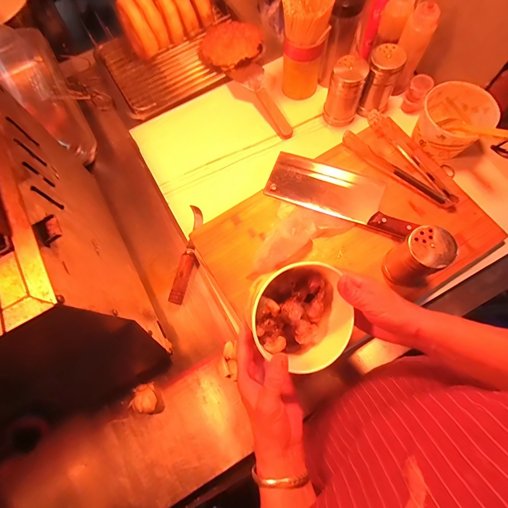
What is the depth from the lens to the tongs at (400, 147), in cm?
52.4
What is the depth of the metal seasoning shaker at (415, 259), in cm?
43.7
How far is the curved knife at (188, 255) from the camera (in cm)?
53.8
